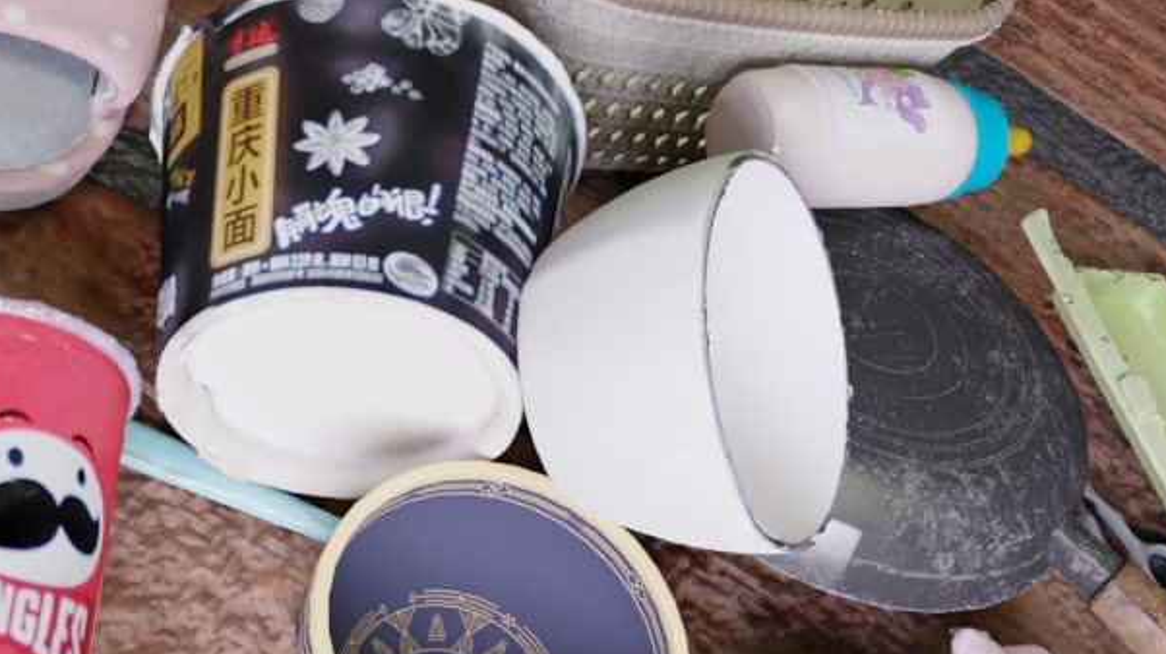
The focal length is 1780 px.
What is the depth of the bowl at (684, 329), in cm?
51.7
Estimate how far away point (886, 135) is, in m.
0.637
